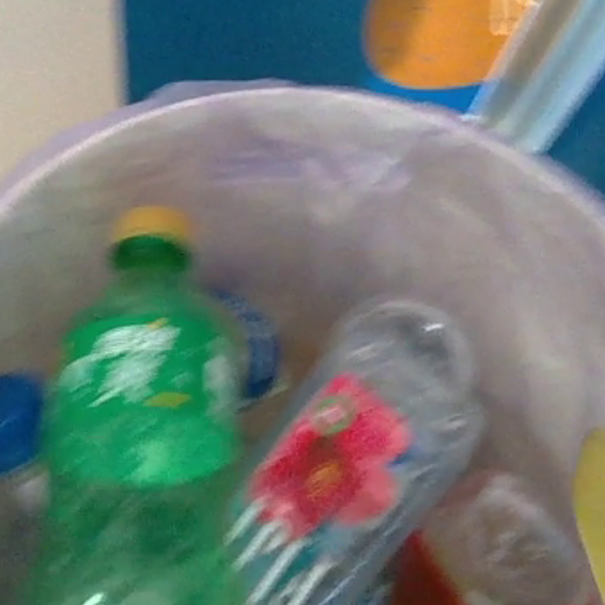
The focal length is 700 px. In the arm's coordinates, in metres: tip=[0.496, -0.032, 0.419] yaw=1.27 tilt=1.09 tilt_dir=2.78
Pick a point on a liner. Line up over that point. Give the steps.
Liner: at (427, 209)
Where the gripper would land: (202, 576)
Gap right in the picture ≈ 0.095 m
Gap up in the picture ≈ 0.151 m
Picture right, in the arm's axes = (cos(yaw), sin(yaw)) = (cos(1.27), sin(1.27)) = (0.296, 0.955)
Picture up, in the arm's axes = (-sin(yaw), cos(yaw)) = (-0.955, 0.296)
Move = gap right × picture right + gap up × picture up = 0.095 × (0.296, 0.955) + 0.151 × (-0.955, 0.296) = (-0.116, 0.135) m
Target = tip + move = (0.496, -0.032) + (-0.116, 0.135) = (0.380, 0.103) m
Distance to move = √((-0.116)² + 0.135²) = 0.178 m
Lined up before moving (within 0.02 m)? 0.178 ≥ 0.02, so no
